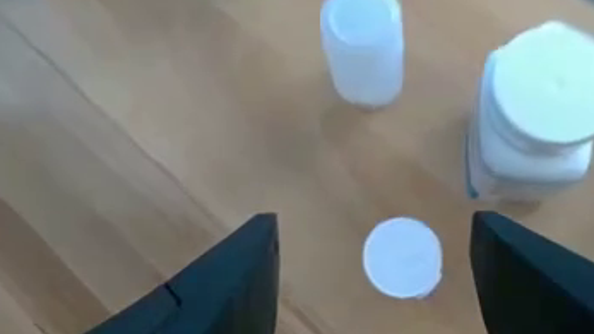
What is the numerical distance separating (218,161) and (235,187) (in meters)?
0.01

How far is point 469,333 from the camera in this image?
0.753 feet

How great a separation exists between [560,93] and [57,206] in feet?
1.25

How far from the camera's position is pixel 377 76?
0.23m

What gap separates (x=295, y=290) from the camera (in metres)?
0.25

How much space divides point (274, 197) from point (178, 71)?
0.08 m

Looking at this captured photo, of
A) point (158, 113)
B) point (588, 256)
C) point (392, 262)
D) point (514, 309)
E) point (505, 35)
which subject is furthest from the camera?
point (158, 113)

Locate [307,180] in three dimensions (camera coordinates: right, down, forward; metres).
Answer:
(0.005, 0.006, 0.256)

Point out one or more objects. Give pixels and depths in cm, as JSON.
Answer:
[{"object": "white bottle", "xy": [546, 105], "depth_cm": 16.5}]

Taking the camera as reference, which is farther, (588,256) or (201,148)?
(201,148)

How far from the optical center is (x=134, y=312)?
0.07 m

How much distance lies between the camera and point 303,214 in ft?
0.83

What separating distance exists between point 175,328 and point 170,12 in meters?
0.25

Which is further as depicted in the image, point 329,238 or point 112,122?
point 112,122

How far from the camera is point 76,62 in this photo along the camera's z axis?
290 millimetres

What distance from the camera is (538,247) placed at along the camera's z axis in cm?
8.5

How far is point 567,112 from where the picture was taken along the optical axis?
0.534 ft

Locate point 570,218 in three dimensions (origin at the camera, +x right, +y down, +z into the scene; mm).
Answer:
(118, 22, 232)
